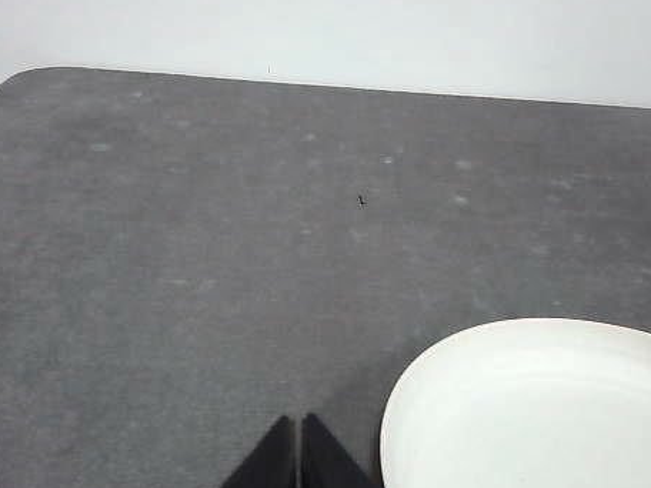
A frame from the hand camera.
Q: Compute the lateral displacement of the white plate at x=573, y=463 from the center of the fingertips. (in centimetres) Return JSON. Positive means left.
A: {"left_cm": -11.6}
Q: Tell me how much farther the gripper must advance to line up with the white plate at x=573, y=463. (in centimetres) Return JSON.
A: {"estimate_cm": 12.7}
